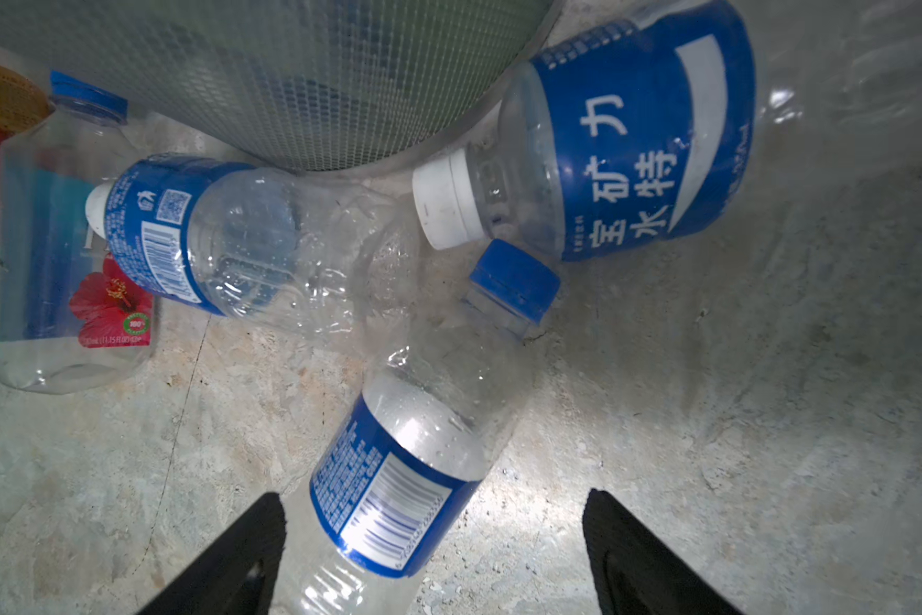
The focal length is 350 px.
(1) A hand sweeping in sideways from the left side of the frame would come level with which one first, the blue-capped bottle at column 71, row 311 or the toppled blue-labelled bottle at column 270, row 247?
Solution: The blue-capped bottle.
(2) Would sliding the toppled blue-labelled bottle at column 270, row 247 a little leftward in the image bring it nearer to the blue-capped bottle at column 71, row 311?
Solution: Yes.
